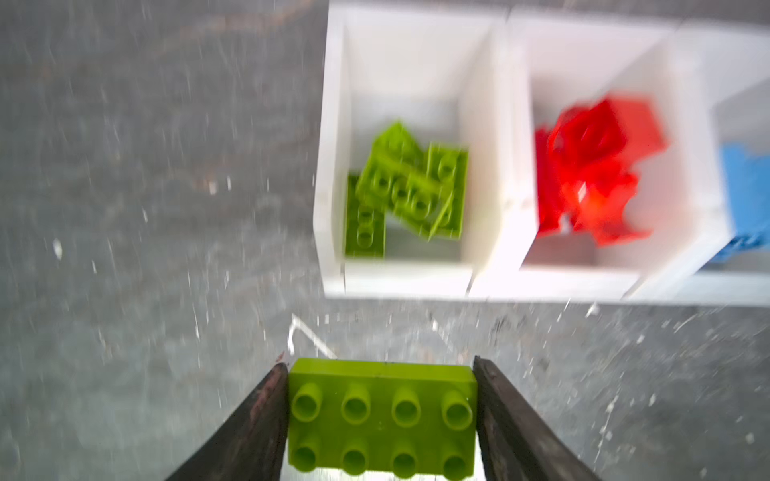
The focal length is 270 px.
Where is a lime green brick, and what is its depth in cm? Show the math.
Location: (394, 187)
Endpoints: (362, 172), (442, 215)
Size in pixels = √((442 − 362)² + (215 − 172)²) = 91 px
Actual size ≈ 6.4 cm
Distance = focal length × actual size ÷ size in pixels = 270 × 6.4 ÷ 91 = 19.0 cm
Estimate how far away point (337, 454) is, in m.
0.085
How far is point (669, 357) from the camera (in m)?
0.231
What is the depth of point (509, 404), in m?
0.071
